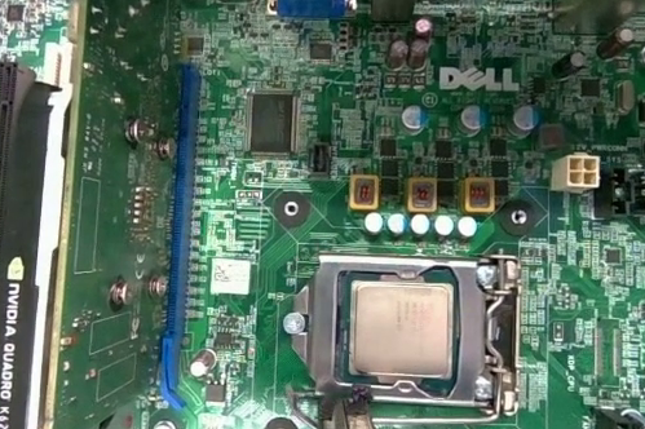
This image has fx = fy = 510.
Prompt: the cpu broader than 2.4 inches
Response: No

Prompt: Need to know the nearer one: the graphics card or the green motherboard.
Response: The graphics card

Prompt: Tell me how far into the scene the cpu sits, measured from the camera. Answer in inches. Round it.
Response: 6 inches

